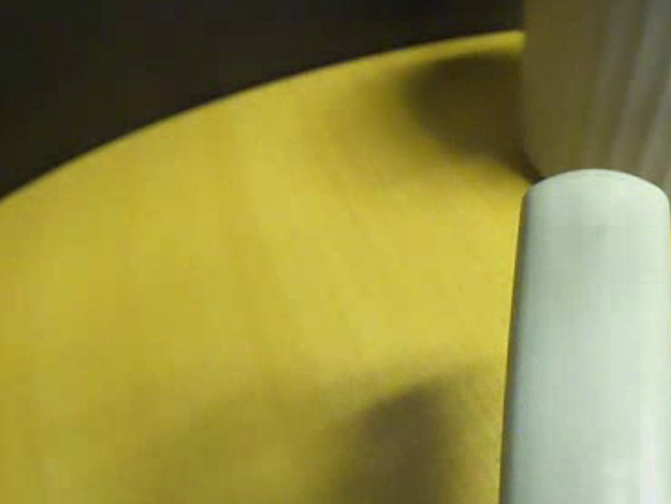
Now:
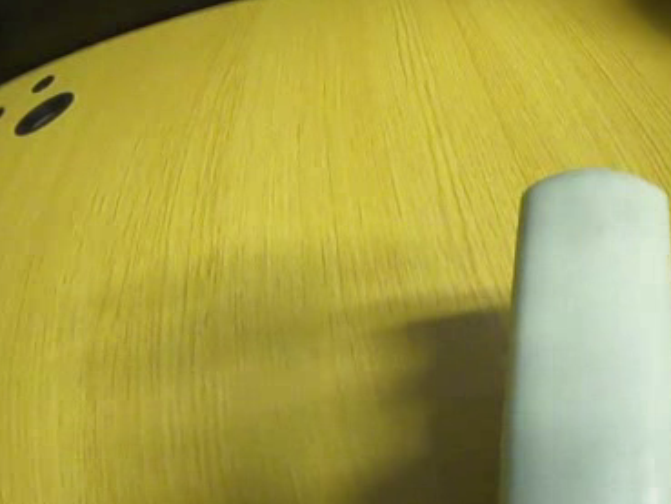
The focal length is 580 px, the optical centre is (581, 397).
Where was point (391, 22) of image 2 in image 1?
[162, 188]
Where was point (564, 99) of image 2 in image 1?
[306, 251]
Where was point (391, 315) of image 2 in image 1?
out of view
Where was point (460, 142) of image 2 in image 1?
[213, 332]
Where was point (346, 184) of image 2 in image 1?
[129, 399]
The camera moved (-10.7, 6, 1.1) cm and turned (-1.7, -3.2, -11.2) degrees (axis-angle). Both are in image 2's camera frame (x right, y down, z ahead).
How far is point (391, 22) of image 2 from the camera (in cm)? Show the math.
Same point in image 1: (162, 188)
Lens distortion: too large to triangulate
Estimated depth ≈ 29.6 cm
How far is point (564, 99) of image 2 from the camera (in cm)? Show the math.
Same point in image 1: (306, 251)
Lens distortion: too large to triangulate
Estimated depth ≈ 28.4 cm
